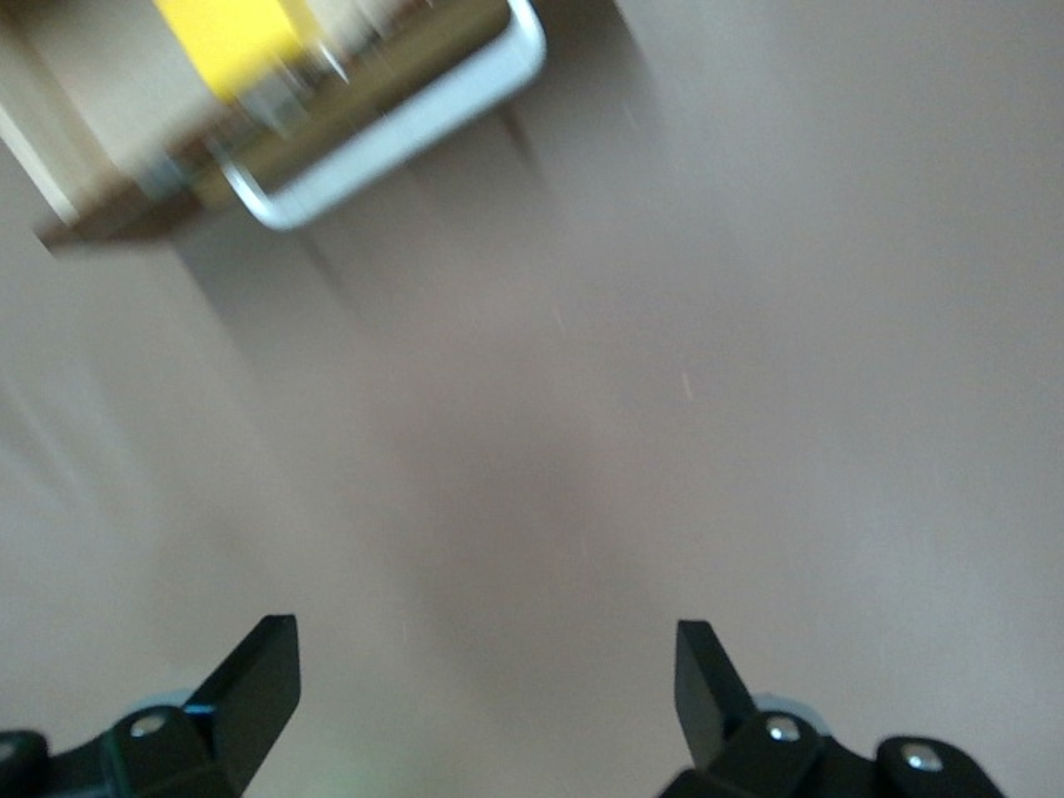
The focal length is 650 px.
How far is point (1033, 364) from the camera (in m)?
0.437
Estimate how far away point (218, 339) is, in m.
0.499
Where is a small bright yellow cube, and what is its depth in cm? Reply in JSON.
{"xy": [235, 40], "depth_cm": 28.5}
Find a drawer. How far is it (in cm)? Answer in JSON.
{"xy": [112, 123], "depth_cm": 34.3}
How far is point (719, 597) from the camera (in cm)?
50.0
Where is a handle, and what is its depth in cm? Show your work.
Location: (507, 62)
Edge pixels: (245, 203), (542, 35)
Size in the image = sqrt((542 - 245)^2 + (203 - 35)^2) = 341 px
Real size: about 16.4 cm
Distance = focal length * real size / size in the image = 650 * 16.4 / 341 = 31.3 cm
